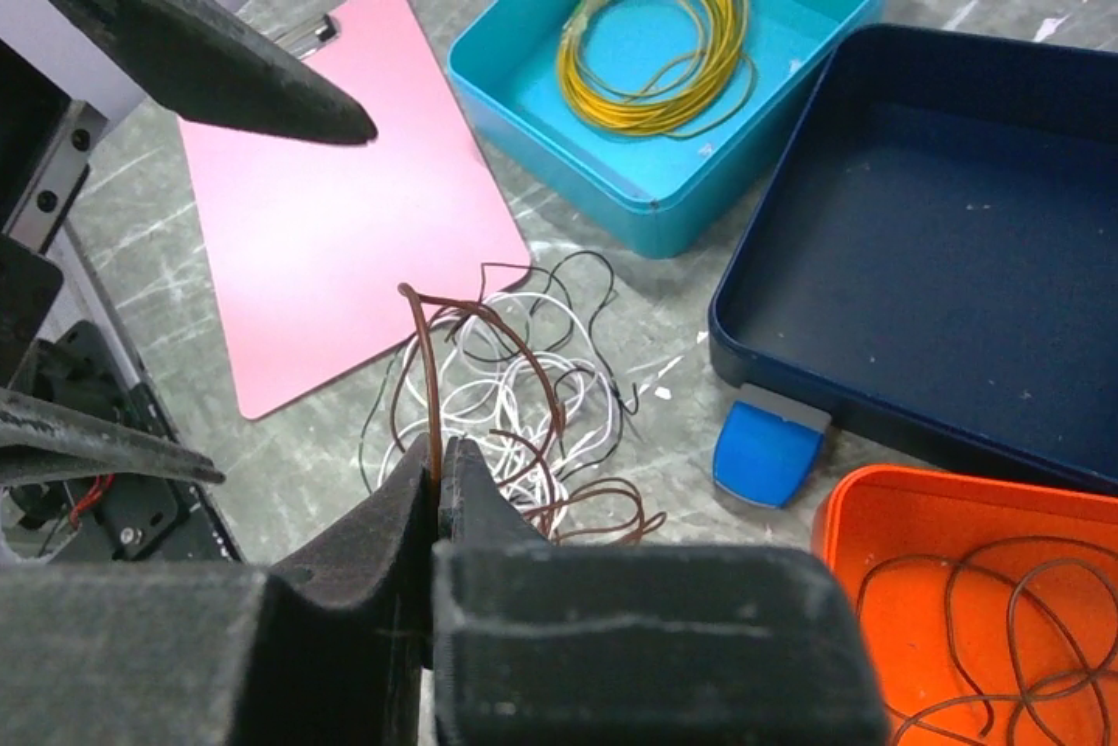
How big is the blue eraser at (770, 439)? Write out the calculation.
True span ≈ 5.2 cm
Edges: (747, 501), (786, 398)
Span in the image = √((786 − 747)² + (501 − 398)²) = 110 px
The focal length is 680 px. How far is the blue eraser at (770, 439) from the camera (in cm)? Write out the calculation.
Distance from the camera = focal length × true span ÷ span in the image = 680 × 5.2 ÷ 110 = 32.1 cm
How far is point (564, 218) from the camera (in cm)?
41.8
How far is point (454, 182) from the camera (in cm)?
45.3
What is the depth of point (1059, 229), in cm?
32.3
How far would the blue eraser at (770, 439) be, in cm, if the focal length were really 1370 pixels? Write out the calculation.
Distance from the camera = focal length × true span ÷ span in the image = 1370 × 5.2 ÷ 110 = 64.8 cm
